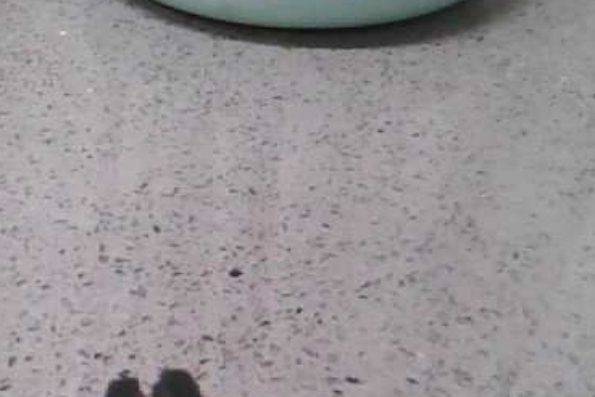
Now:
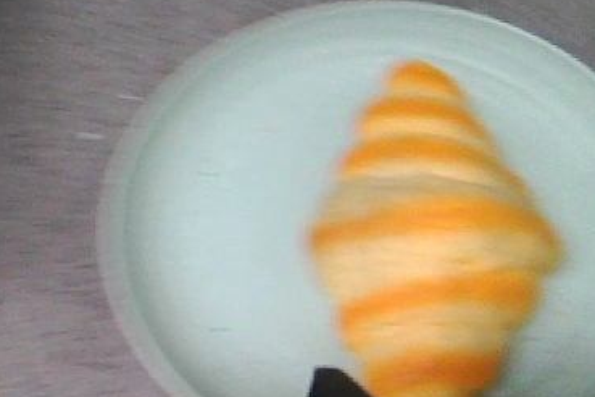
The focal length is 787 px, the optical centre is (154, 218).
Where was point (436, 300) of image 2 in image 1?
out of view
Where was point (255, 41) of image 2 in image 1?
out of view
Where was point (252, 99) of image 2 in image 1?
out of view
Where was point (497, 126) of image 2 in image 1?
out of view
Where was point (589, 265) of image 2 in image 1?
out of view
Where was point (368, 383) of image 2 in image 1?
out of view
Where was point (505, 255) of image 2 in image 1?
out of view
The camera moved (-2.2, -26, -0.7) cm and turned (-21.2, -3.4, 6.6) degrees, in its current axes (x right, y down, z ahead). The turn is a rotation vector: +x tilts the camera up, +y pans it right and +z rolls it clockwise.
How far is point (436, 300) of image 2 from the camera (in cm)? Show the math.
In image 1: out of view, so can't triangulate
Depth ≈ 24.8 cm
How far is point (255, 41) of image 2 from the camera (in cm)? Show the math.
In image 1: out of view, so can't triangulate
Depth ≈ 34.5 cm
